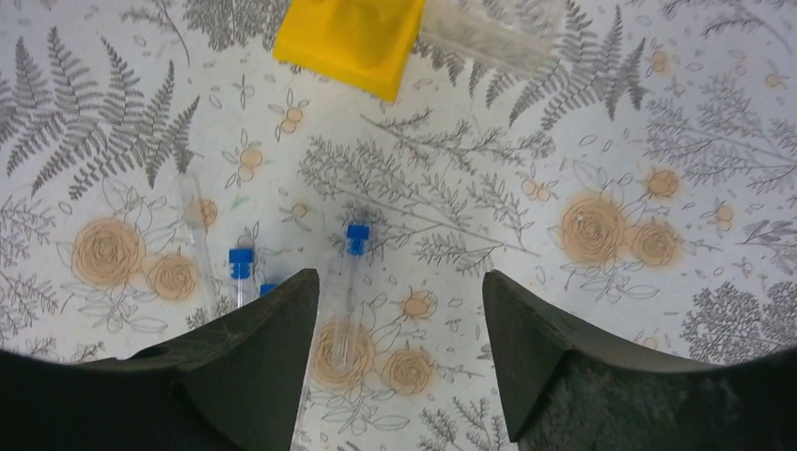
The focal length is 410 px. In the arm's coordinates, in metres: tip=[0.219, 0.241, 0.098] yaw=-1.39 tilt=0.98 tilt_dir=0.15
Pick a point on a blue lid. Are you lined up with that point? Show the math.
Blue lid: at (242, 256)
Spot straight below the gripper: (395, 277)
Error right in the image ≈ -0.087 m
Error up in the image ≈ 0.012 m
Image right, in the arm's axes = (cos(yaw), sin(yaw)) = (cos(-1.39), sin(-1.39)) = (0.180, -0.984)
Image up, in the arm's axes = (-sin(yaw), cos(yaw)) = (0.984, 0.180)
Move = error right · image right + error up · image up = -0.087 · (0.180, -0.984) + 0.012 · (0.984, 0.180) = (-0.004, 0.088) m
Goal = tip + move = (0.219, 0.241) + (-0.004, 0.088) = (0.215, 0.329) m
Length of the move = √((-0.004)² + 0.088²) = 0.088 m
Lined up (within 0.02 m)? 0.088 ≥ 0.02, so no
